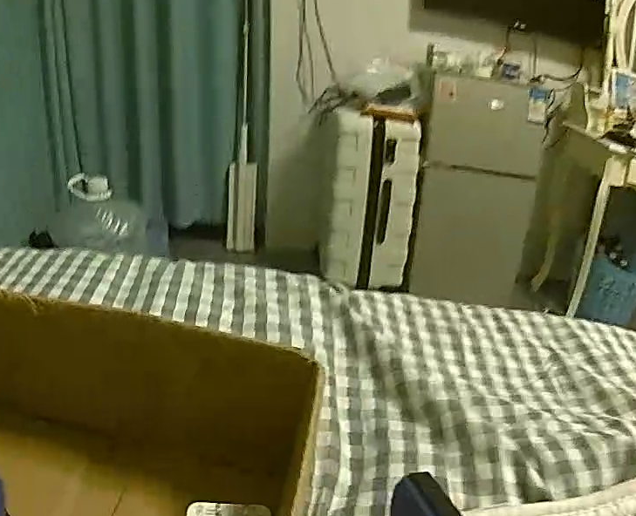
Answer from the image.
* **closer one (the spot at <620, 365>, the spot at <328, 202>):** The spot at <620, 365>
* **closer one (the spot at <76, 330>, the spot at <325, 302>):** The spot at <76, 330>
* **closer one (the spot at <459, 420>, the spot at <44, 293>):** The spot at <459, 420>
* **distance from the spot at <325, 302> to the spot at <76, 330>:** 22 centimetres
